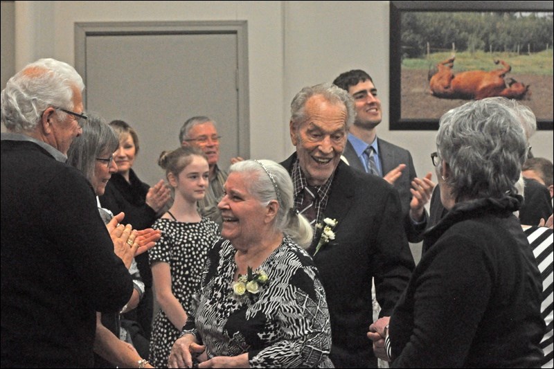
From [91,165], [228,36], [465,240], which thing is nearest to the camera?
[465,240]

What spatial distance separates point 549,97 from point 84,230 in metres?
5.34

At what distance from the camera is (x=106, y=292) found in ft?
8.35

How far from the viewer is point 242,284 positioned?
303cm

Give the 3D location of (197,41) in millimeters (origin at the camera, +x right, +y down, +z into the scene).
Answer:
(-655, -1184, 6895)

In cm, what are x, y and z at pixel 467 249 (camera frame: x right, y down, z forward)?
(50, 17, 221)

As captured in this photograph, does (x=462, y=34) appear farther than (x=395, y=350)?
Yes

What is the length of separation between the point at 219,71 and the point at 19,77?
4.25 m

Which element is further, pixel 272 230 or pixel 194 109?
pixel 194 109

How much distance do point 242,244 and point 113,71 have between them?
4.06 meters

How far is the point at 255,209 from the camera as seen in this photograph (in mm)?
3225

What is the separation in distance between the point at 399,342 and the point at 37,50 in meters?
5.01

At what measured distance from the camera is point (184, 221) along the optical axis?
473 cm

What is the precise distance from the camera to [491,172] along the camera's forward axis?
2.33 m

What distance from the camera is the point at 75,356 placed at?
2562mm

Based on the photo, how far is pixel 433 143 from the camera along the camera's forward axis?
690 cm

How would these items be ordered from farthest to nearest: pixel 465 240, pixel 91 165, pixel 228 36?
pixel 228 36 > pixel 91 165 > pixel 465 240

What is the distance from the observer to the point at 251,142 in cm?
681

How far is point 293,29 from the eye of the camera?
22.6 feet

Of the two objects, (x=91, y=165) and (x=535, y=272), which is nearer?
(x=535, y=272)

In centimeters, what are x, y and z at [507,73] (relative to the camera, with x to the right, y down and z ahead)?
(191, -92, 692)

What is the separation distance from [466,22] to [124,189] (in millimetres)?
3274

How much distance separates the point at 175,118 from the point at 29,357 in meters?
4.56
